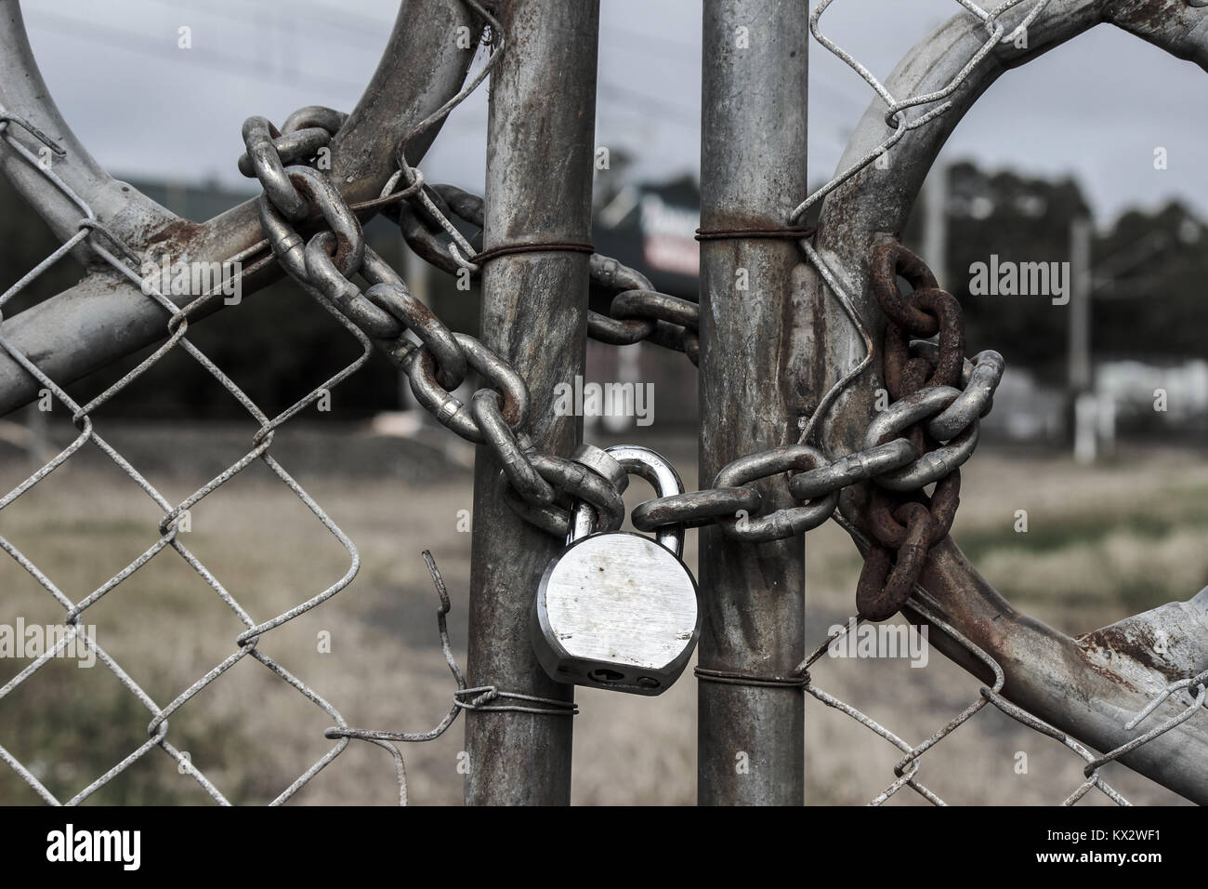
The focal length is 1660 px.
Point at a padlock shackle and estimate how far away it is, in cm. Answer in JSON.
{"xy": [650, 474], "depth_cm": 70.8}
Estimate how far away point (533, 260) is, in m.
0.716
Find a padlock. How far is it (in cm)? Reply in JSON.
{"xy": [619, 592], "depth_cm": 67.2}
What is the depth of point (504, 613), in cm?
71.8
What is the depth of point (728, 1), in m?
0.712
